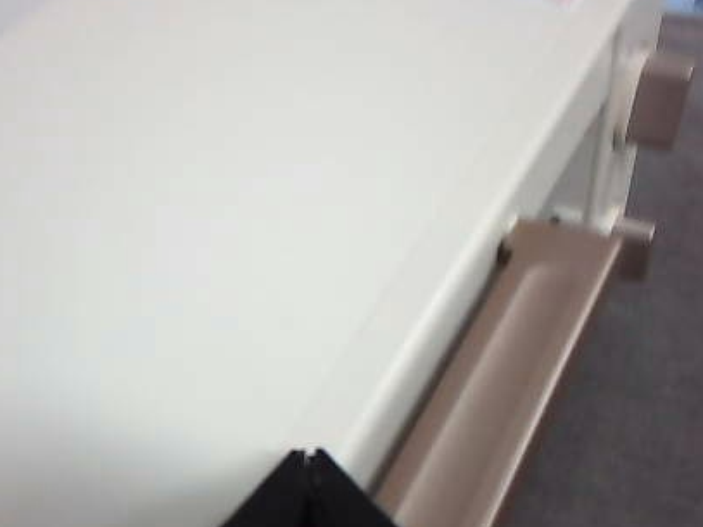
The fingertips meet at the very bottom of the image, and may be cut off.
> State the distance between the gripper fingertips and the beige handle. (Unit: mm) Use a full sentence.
The gap between the jaw tips and the beige handle is about 63 millimeters.
